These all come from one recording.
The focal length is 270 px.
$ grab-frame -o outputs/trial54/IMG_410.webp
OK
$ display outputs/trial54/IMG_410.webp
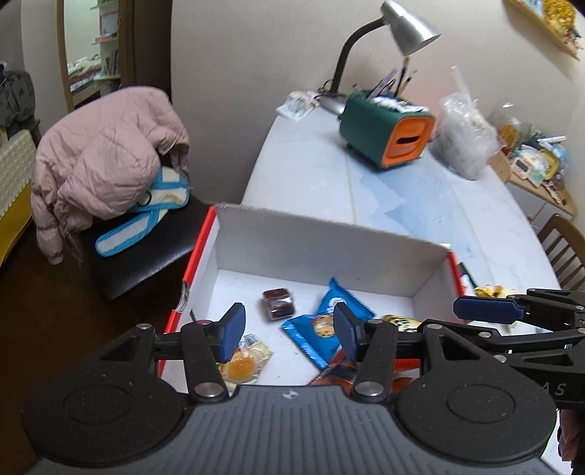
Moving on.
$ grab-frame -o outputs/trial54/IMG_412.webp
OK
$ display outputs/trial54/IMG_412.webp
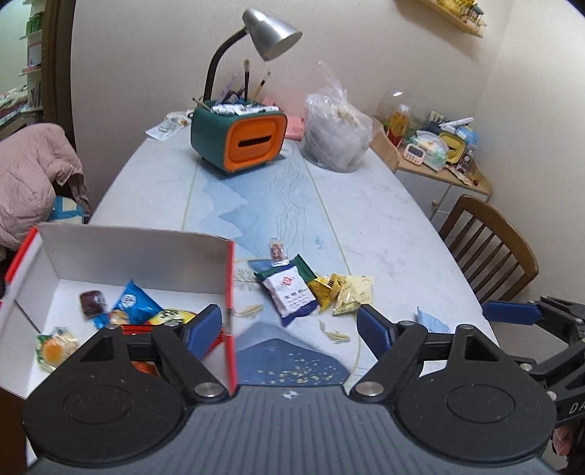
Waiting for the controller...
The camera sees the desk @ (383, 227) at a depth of 0.593 metres.
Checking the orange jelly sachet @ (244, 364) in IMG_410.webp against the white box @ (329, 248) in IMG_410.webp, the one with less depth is the orange jelly sachet.
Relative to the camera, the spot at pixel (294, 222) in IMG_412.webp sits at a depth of 0.531 metres.
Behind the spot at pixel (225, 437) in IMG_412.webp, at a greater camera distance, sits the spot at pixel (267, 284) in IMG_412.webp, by 0.331 metres.
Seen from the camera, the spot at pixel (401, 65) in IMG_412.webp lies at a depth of 0.878 metres.
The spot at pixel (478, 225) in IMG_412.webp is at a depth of 0.919 metres.
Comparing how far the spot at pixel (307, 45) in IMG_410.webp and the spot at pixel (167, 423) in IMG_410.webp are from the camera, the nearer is the spot at pixel (167, 423) in IMG_410.webp.
